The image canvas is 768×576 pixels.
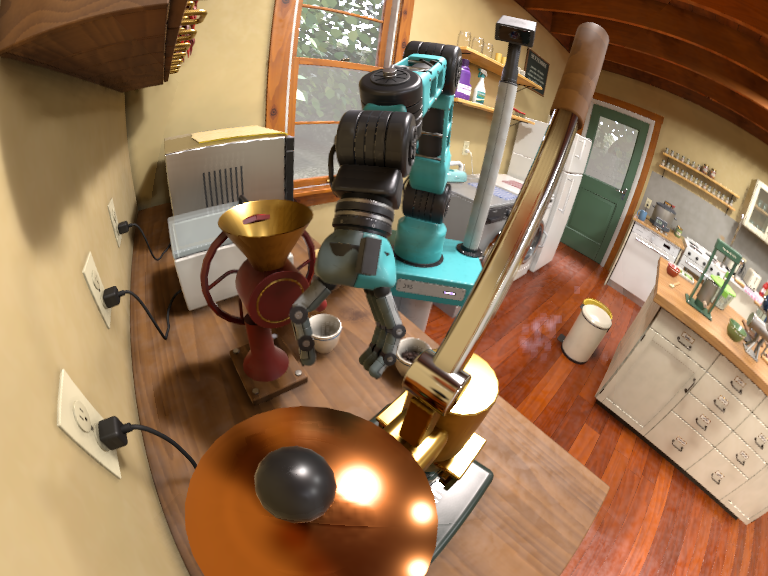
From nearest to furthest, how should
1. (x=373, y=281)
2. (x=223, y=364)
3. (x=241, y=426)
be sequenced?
(x=241, y=426) < (x=373, y=281) < (x=223, y=364)

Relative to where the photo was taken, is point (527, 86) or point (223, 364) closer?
point (223, 364)

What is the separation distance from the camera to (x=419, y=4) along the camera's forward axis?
122.1 centimetres

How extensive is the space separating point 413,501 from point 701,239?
167.67 inches

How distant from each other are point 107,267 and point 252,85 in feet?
3.467

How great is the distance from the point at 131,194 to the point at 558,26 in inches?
142.70

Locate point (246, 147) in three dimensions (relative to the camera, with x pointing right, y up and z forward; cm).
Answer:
(-38.6, 39.4, 73.0)

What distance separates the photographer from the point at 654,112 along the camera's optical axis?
2.110m

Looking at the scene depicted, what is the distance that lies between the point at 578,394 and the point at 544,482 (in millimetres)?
1651

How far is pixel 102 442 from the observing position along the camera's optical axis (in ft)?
0.599

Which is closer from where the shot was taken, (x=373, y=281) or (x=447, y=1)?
(x=373, y=281)

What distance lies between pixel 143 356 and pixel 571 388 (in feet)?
6.964

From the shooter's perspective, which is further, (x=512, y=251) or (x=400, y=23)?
(x=400, y=23)

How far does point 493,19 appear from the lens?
1.554 m

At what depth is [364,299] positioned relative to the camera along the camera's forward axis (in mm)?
676

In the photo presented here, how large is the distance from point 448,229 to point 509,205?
17.14 inches

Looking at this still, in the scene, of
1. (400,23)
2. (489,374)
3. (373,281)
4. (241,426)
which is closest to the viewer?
(241,426)

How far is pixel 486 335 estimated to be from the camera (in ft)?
6.545

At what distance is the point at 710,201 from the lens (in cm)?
190.1

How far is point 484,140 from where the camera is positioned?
2.248 meters

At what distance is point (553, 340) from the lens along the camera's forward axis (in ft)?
6.616

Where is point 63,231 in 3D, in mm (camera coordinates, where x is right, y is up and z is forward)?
(-420, 74, 233)

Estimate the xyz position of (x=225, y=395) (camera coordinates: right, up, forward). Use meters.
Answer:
(-0.255, -0.173, 0.423)
